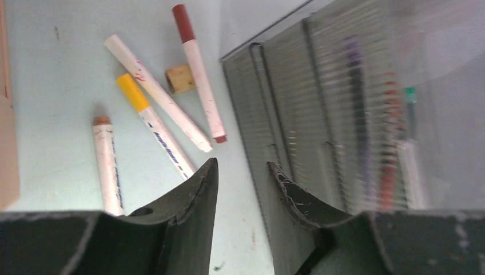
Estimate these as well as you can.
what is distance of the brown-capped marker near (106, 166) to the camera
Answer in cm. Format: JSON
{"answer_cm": 18.2}
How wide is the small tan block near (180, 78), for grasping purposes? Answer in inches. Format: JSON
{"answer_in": 0.9}
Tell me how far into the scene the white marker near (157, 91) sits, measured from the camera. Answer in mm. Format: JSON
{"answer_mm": 204}
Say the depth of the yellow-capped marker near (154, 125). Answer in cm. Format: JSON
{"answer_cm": 20.3}
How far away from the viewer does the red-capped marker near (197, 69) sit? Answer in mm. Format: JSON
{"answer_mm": 212}
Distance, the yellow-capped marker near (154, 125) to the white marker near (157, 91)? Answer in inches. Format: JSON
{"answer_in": 1.1}
